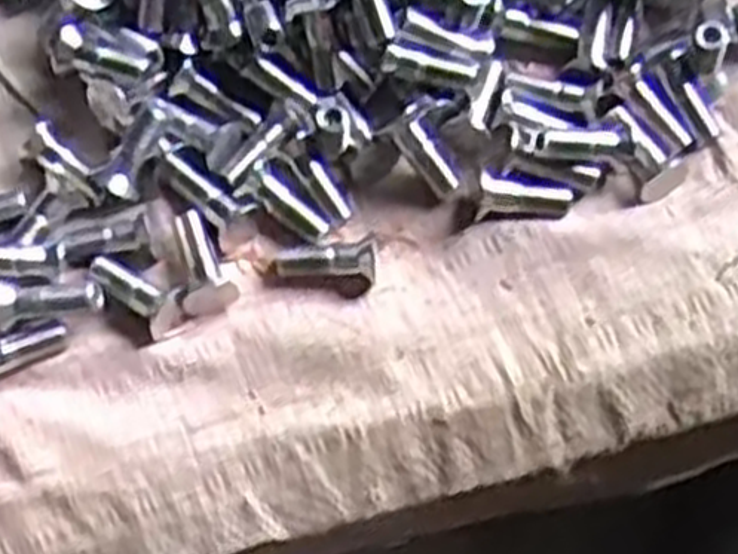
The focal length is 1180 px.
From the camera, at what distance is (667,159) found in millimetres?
426

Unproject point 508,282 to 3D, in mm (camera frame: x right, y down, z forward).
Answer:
(49, 2, 419)

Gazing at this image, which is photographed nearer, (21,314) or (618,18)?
(21,314)

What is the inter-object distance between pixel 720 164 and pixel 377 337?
14.8cm

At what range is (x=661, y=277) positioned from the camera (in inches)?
16.50

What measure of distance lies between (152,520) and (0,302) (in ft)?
0.296

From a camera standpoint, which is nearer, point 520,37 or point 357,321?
point 357,321

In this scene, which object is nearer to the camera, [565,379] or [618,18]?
[565,379]

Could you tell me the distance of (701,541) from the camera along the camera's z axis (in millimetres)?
635

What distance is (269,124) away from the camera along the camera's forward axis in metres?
0.432

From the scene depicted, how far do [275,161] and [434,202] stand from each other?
6.0 centimetres

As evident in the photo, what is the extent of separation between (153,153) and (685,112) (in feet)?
0.650

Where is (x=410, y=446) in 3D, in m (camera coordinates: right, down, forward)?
(0.014, 0.058, 0.404)

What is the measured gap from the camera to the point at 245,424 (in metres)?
0.394

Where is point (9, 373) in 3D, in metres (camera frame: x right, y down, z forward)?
(-0.122, 0.033, 0.397)

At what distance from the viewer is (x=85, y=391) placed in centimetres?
40.2

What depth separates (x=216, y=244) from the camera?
0.415m

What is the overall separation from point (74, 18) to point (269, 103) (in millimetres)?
78

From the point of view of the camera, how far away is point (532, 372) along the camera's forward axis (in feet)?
1.339

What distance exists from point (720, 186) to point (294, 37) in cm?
16.6

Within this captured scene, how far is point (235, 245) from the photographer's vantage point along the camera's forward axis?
420 millimetres
